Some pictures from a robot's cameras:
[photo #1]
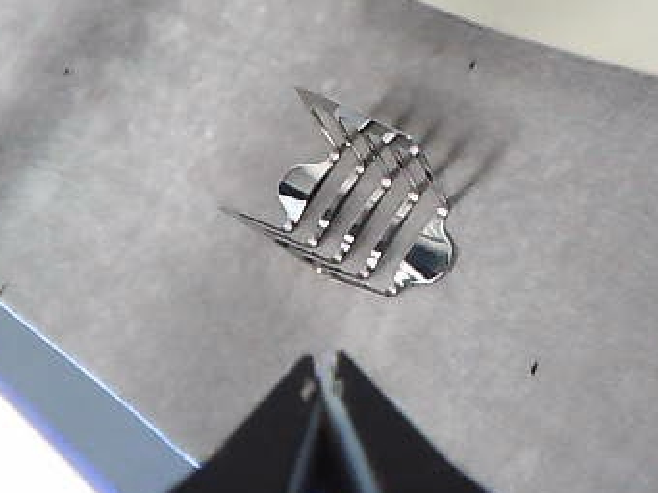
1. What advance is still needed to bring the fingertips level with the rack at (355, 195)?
333 millimetres
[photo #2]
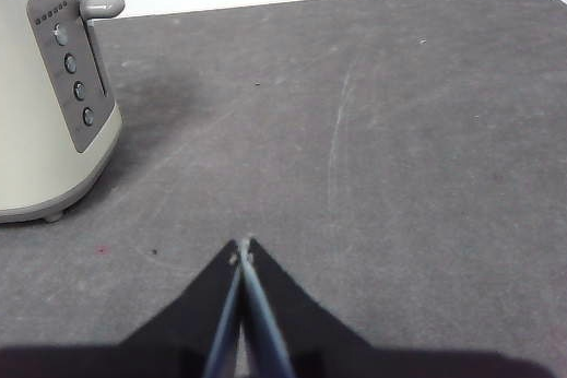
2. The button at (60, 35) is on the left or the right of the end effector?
Left
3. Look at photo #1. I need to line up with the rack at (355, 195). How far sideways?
Right 16 millimetres
